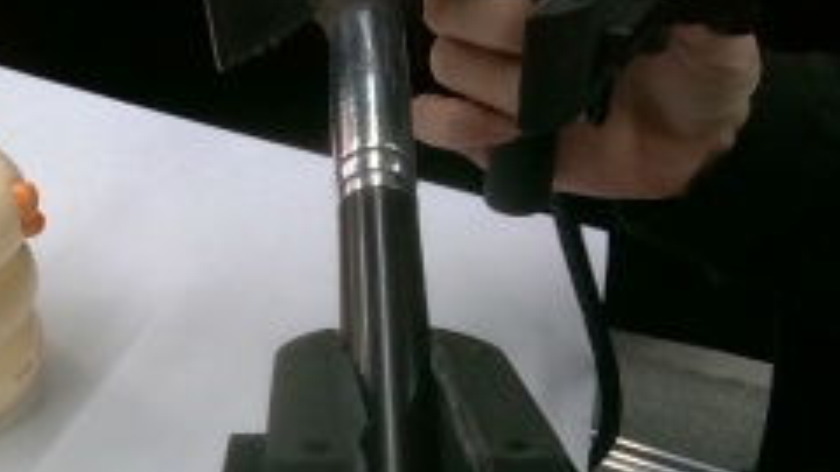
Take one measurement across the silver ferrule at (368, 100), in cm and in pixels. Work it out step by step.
True size ~ 1.2 cm
Opposite edges: (334, 102), (408, 98)
Apparent size = sqrt((408 - 334)**2 + (102 - 98)**2) = 74 px
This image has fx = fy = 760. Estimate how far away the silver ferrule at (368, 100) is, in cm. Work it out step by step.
Depth = focal length * true size / apparent size = 760 * 1.2 / 74 = 12.3 cm
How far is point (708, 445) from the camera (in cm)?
146.9
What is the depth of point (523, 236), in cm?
50.3
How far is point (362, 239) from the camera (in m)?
0.099
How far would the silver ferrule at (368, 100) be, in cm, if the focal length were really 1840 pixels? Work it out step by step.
Depth = focal length * true size / apparent size = 1840 * 1.2 / 74 = 29.8 cm
